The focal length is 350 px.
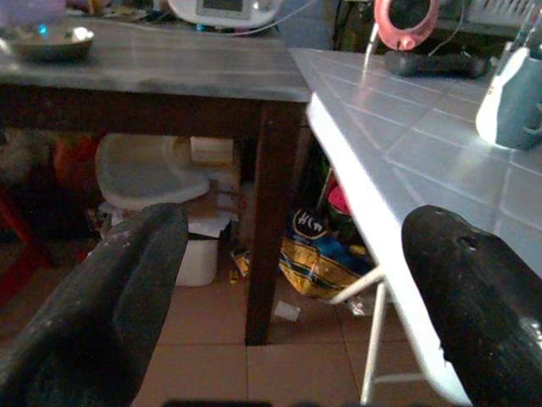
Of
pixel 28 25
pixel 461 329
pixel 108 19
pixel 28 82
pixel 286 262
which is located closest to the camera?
pixel 461 329

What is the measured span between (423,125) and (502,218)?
186 mm

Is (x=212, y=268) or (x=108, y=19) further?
(x=212, y=268)

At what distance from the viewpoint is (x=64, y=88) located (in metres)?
0.47

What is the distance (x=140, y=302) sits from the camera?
2.67 inches

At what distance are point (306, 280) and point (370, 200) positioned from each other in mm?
640

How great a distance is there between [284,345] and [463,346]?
92.9 cm

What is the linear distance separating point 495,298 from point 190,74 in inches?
20.50

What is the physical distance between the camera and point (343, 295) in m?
0.81

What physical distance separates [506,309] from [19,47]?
0.61m

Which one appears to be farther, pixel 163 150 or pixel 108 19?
pixel 163 150

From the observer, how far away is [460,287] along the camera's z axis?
0.07m

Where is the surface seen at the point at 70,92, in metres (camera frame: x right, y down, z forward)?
(-0.286, -0.154, 0.477)

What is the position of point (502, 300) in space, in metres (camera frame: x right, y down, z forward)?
(0.041, 0.018, 0.063)

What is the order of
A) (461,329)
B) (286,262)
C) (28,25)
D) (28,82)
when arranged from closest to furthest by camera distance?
(461,329)
(28,82)
(28,25)
(286,262)

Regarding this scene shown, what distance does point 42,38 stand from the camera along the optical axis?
0.52m

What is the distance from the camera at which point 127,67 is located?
20.16 inches

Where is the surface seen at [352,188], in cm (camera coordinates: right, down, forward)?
(7.5, -1.4, 33.9)

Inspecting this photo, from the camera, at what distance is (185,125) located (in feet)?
1.75

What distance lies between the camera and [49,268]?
3.455ft

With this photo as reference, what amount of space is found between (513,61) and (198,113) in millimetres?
399

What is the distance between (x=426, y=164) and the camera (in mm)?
330
